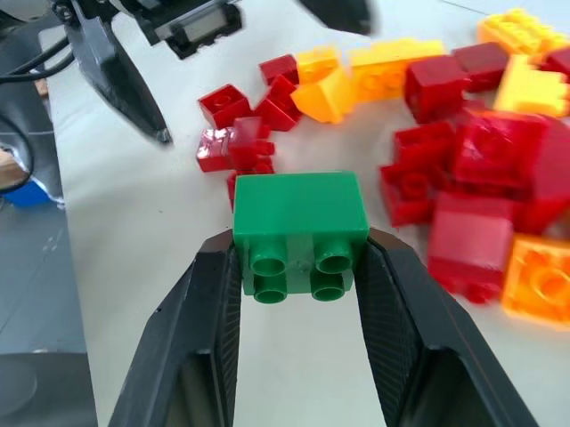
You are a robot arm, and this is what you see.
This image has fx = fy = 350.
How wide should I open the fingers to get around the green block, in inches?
1.3 in wide.
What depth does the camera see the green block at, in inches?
It's 3.3 in away.
